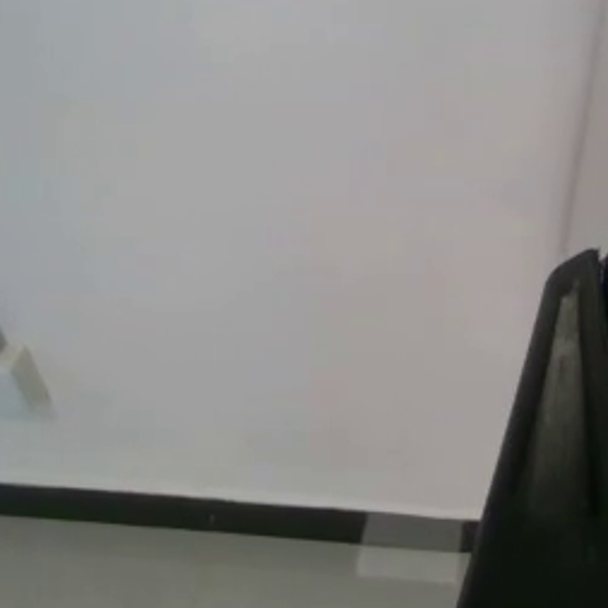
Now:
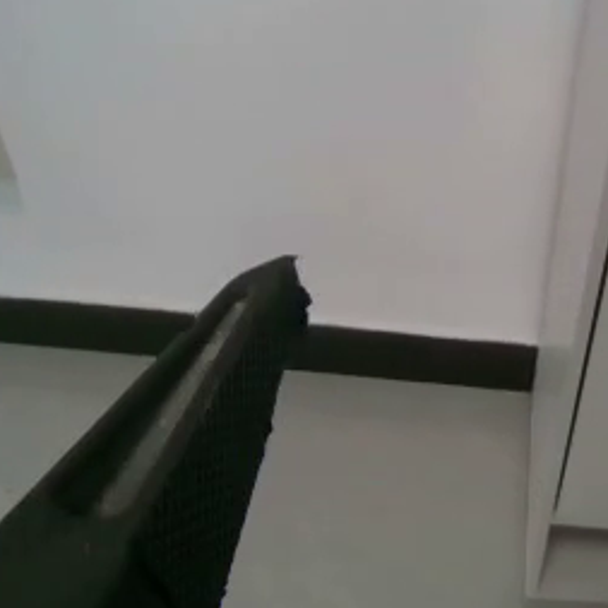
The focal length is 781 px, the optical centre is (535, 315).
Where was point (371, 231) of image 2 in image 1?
[367, 442]
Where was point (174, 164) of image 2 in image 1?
[191, 394]
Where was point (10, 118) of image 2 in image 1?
[45, 360]
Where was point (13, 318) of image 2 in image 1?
[44, 500]
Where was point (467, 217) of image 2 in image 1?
[454, 433]
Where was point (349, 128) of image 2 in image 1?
[348, 371]
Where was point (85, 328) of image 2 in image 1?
[109, 508]
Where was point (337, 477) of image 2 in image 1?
out of view
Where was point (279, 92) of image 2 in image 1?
[286, 346]
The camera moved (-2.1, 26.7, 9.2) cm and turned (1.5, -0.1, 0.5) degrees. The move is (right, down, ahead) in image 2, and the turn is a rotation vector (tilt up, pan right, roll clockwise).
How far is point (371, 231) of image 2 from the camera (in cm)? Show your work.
Match in image 1: (367, 442)
Lens distortion: small
Corrected for the turn = (367, 442) rotated by (-1.5, 0.1, -0.5) degrees = (369, 464)
Parallax in y = 464 − 231 = 233 px
Pixels from centre = 464 − 315 = 149 px
Depth = (focal length × move down − pixels from centre × move ahead) / parallax = (781 × 26.7 − 149 × 9.2) / 233 = (20852.7 − 1370.8) / 233 = 19481.9 / 233 = 83.6 cm
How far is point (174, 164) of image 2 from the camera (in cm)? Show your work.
Match in image 1: (191, 394)
Lens distortion: small
Corrected for the turn = (191, 394) rotated by (-1.5, 0.1, -0.5) degrees = (192, 418)
Parallax in y = 418 − 164 = 254 px
Pixels from centre = 418 − 315 = 103 px
Depth = (focal length × move down − pixels from centre × move ahead) / parallax = (781 × 26.7 − 103 × 9.2) / 254 = (20852.7 − 947.6) / 254 = 19905.1 / 254 = 78.4 cm
